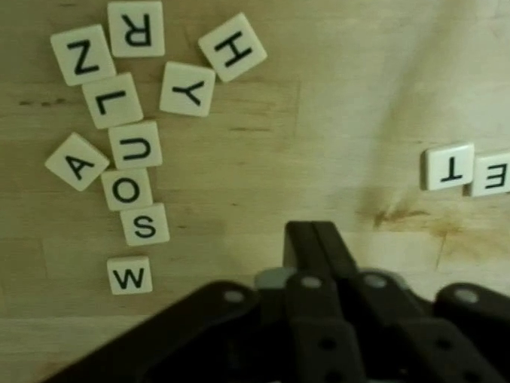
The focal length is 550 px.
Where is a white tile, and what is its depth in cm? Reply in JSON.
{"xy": [231, 47], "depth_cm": 19.7}
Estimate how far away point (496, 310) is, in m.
0.114
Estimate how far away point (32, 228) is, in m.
0.238
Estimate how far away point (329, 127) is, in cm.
22.0
